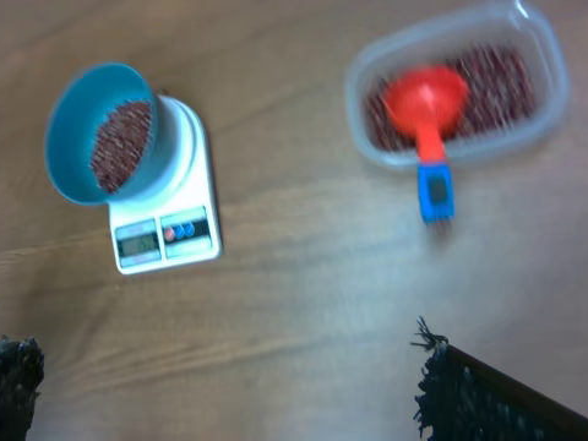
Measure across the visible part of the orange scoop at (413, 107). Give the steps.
True span: about 6.6 cm
Edge pixels: (383, 97), (456, 122)
Apparent span = sqrt((456 - 383)^2 + (122 - 97)^2) = 77 px
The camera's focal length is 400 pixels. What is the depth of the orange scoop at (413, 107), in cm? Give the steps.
Distance from the camera = focal length * true span / apparent span = 400 * 6.6 / 77 = 34.3 cm
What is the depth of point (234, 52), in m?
0.511
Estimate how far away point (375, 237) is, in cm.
40.4
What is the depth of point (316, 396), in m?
0.407
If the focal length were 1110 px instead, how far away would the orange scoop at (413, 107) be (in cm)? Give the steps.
Distance from the camera = focal length * true span / apparent span = 1110 * 6.6 / 77 = 95.1 cm
